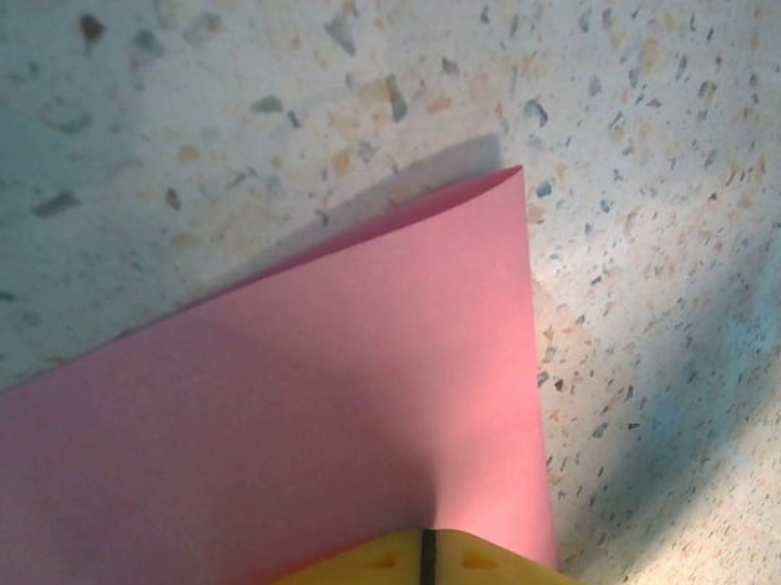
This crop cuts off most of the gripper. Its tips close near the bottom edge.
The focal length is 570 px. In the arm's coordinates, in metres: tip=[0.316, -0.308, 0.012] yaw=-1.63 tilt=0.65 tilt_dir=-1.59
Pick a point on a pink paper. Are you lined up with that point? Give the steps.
Pink paper: pixel (287, 440)
Going straight down, the gripper lands at: (420, 554)
Offset right in the image ≈ -0.021 m
Offset up in the image ≈ 0.031 m
Image right, in the arm's axes = (cos(yaw), sin(yaw)) = (cos(-1.63), sin(-1.63)) = (-0.059, -0.998)
Image up, in the arm's axes = (-sin(yaw), cos(yaw)) = (0.998, -0.059)
Move = offset right × image right + offset up × image up = -0.021 × (-0.059, -0.998) + 0.031 × (0.998, -0.059) = (0.032, 0.019) m
Goal = tip + move = (0.316, -0.308) + (0.032, 0.019) = (0.348, -0.289) m
Distance to move = √(0.032² + 0.019²) = 0.037 m
Lined up (within 0.02 m)? 0.037 ≥ 0.02, so no
